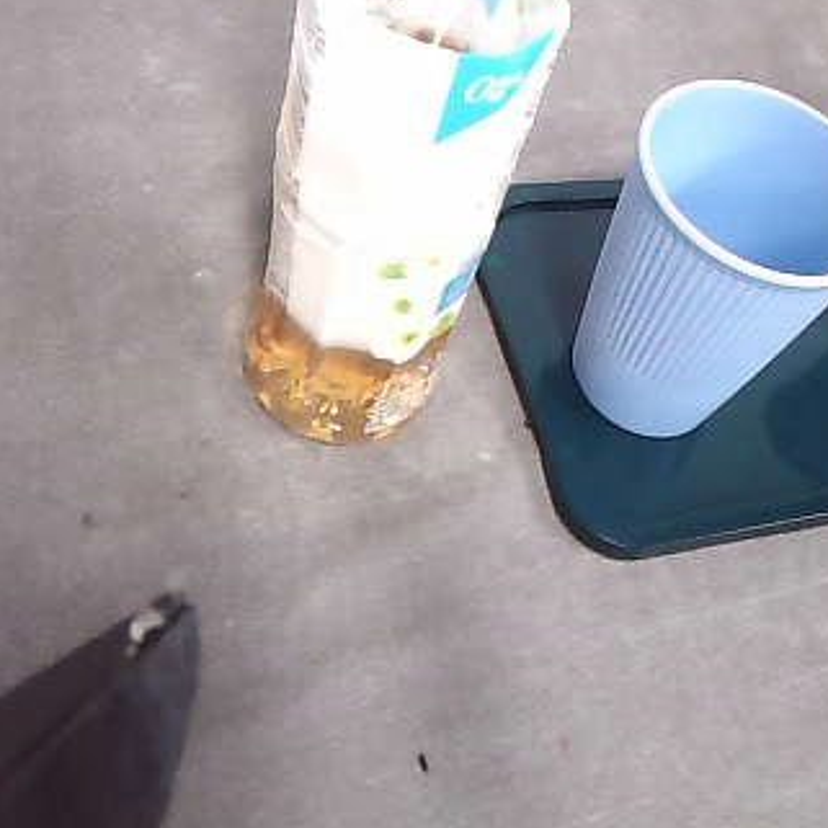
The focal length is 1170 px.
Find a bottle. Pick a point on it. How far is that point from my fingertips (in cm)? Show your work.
Where the fingertips would meet: pixel (560, 621), depth ≈ 12.3 cm
Bottle: pixel (432, 3), depth ≈ 25.4 cm
Forward = object depth − fingertip depth = 25.4 − 12.3 = 13.1 cm
Right of the fingertips ≈ -2.7 cm
Down from the fingertips ≈ -10.3 cm
Distance = √(forward² + right² + down²) = √(13.1² + (-2.7)² + (-10.3)²) = 16.9 cm
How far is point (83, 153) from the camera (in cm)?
42.4
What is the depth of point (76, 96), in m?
0.437
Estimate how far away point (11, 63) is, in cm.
43.7
